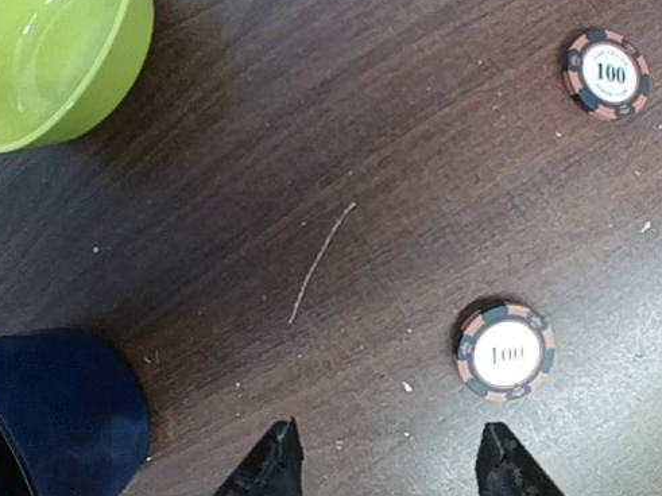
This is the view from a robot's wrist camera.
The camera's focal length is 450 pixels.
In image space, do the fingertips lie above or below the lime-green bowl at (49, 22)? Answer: below
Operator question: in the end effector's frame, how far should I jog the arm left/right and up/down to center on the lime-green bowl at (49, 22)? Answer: 17.1 cm to the left, 10.2 cm up
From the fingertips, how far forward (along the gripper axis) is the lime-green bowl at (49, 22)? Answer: about 13.2 cm
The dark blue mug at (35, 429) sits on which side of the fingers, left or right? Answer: left
